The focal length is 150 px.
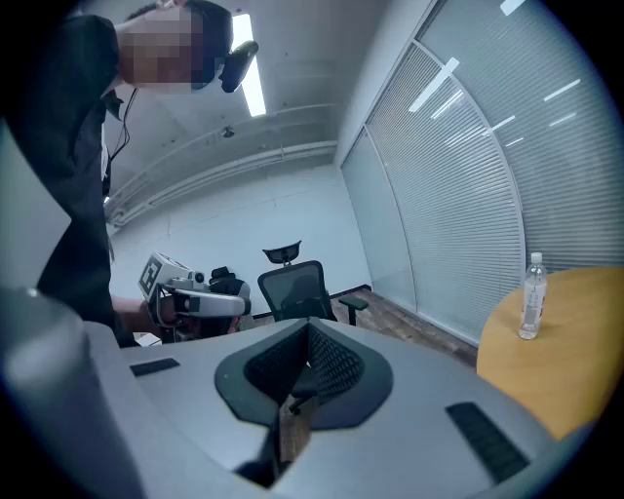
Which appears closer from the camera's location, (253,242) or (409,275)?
(409,275)

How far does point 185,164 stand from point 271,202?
1.928 m

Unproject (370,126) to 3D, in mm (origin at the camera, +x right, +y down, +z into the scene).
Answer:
(688, -1435, 1404)

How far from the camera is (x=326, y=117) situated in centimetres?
220.0

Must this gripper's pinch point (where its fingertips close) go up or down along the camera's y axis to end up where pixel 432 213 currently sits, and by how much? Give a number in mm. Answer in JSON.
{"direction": "up", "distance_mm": 333}

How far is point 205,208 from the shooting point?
2619 millimetres

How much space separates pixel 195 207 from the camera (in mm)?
2608

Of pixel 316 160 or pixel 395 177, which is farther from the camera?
pixel 316 160

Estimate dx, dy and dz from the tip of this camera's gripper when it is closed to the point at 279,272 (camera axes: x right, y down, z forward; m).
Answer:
(-0.267, 0.157, 1.058)

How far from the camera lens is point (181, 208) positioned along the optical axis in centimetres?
259.5

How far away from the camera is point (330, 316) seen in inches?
43.12

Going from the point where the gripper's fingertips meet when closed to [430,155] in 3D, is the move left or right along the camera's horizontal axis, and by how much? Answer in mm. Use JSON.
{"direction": "right", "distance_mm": 937}

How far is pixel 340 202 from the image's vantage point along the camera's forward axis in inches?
106.50

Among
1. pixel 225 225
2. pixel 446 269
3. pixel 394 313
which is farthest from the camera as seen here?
pixel 225 225

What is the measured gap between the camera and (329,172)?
272.9cm

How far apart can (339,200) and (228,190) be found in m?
2.235

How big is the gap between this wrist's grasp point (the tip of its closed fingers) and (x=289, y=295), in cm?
106.6

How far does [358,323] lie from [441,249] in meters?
1.306

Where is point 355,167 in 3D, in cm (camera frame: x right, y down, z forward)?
(66.4, -125.0, 211.4)

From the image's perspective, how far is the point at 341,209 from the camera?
270.1 centimetres

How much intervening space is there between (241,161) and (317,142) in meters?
1.347

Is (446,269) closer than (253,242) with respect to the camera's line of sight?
Yes

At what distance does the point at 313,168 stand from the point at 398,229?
2.041 m

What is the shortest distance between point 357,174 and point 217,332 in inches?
96.93

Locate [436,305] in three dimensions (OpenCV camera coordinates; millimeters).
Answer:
(1225, 590, 1159)

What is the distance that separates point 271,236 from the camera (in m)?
2.673

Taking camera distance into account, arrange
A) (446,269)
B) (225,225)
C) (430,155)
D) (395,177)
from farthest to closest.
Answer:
(225,225)
(395,177)
(446,269)
(430,155)
